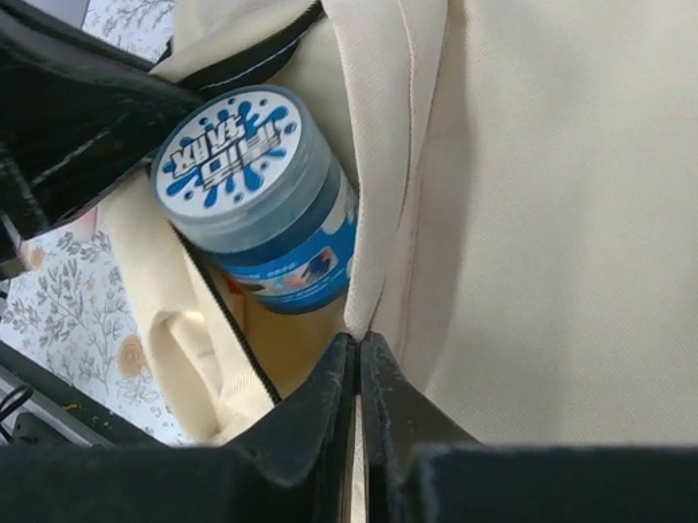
<question>What's the range from the camera to the spot at (156,276)? A rough figure will do. Write numbers in words.</question>
<answer>twenty-four centimetres</answer>
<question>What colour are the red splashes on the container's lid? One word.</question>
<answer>Blue</answer>
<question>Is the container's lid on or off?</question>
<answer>on, closed</answer>
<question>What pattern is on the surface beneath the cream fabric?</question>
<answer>grey leafy floral print</answer>
